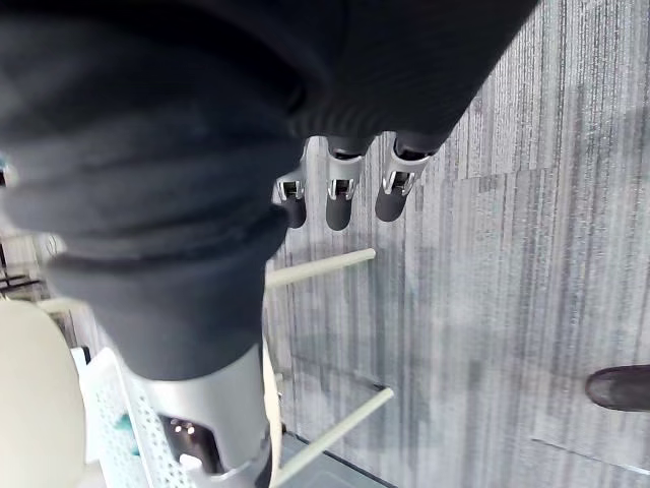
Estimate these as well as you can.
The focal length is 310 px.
Say which is more distant from the camera: the point at (472, 472) or the point at (408, 113). point at (472, 472)
What is the distance between the camera and the point at (321, 378), in m? Roughly is fine. Leave out the unit. 1.01
Determine whether the point at (591, 422) or the point at (235, 440) is closer to the camera. point at (235, 440)
nearer the camera? the point at (427, 278) or the point at (368, 426) point at (427, 278)
